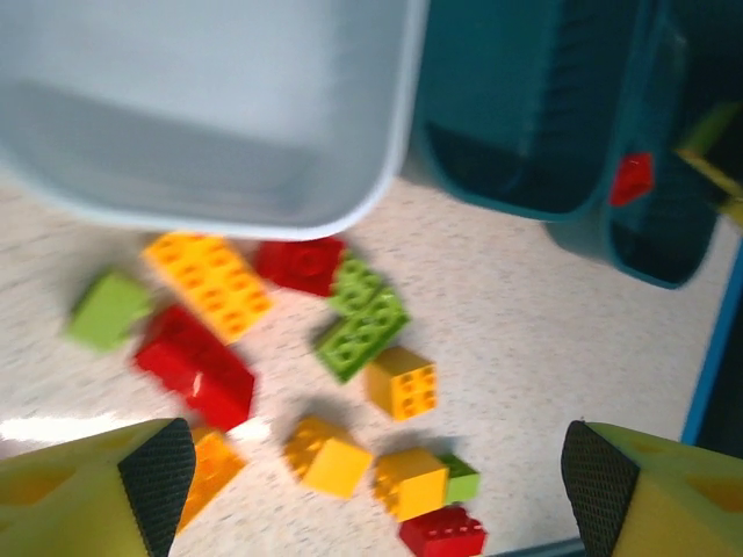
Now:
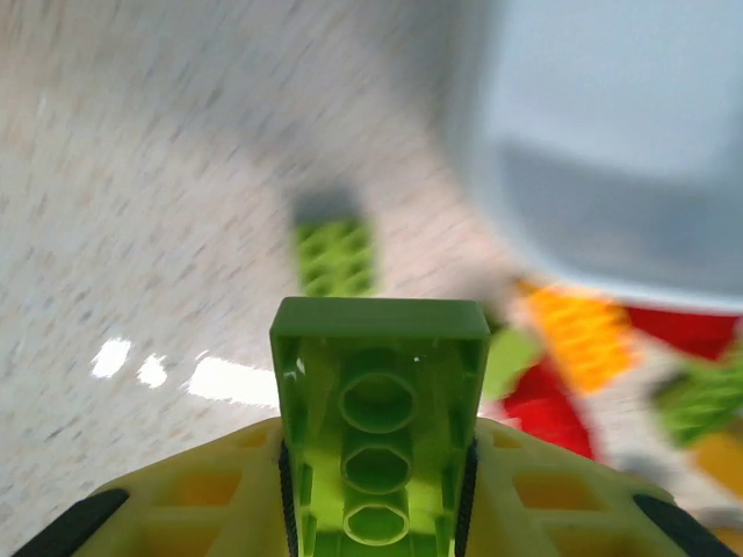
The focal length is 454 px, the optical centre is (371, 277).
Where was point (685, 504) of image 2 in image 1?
[368, 434]
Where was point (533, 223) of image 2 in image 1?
[152, 184]
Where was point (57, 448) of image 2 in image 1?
out of view
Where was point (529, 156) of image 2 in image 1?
[134, 120]
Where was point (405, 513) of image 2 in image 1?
out of view
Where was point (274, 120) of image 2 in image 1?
out of view
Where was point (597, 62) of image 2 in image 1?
[189, 37]
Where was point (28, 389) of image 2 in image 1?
out of view
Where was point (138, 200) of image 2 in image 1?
out of view
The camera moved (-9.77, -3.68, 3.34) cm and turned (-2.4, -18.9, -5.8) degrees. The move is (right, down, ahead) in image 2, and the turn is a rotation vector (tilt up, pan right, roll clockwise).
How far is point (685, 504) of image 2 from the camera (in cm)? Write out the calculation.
Same point in image 1: (368, 434)
Lens distortion: small
Without the rotation = (368, 434) rotated by (2.4, 18.9, 5.8) degrees = (506, 427)
Disparity in x = 506 - 685 = -179 px
Pixels from centre = 506 - 371 = 135 px
Depth = (focal length · move right - pixels from centre · move ahead) / disparity = (454 · (-9.77) - 135 · 3.34) / (-179) = (-4435.58 - 450.9) / (-179) = -4886.48 / (-179) = 27.3 cm
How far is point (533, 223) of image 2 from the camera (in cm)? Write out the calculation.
Same point in image 1: (152, 184)
Lens distortion: small
Without the rotation = (152, 184) rotated by (2.4, 18.9, 5.8) degrees = (325, 160)
Disparity in x = 325 - 533 = -208 px
Pixels from centre = 325 - 371 = -46 px
Depth = (focal length · move right - pixels from centre · move ahead) / disparity = (454 · (-9.77) - (-46) · 3.34) / (-208) = (-4435.58 - (-153.64)) / (-208) = -4281.94 / (-208) = 20.6 cm
